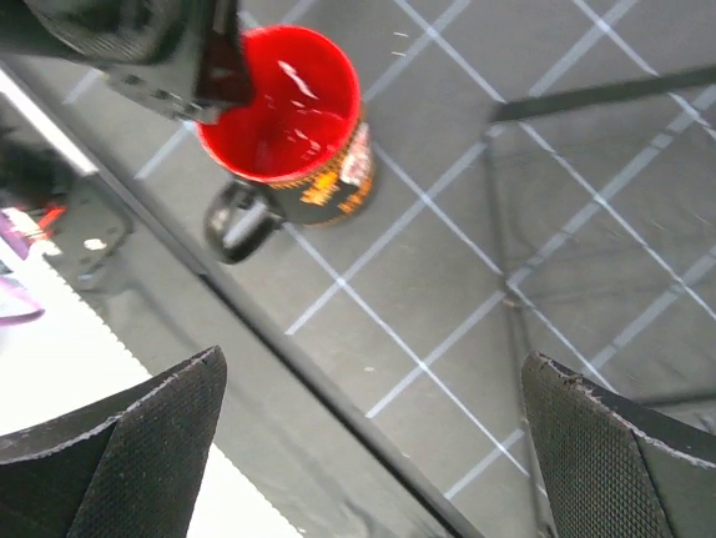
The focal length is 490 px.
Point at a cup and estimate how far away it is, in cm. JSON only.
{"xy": [295, 149], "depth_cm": 39.3}
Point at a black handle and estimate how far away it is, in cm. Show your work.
Pixel: (242, 217)
Edges: (211, 247), (267, 191)
Apparent size = √((267 − 211)² + (247 − 191)²) = 79 px
Actual size ≈ 5.4 cm
Depth = focal length × actual size / apparent size = 490 × 5.4 / 79 = 33.5 cm
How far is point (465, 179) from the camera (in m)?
0.440
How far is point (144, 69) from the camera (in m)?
0.247
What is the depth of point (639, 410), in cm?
9.7
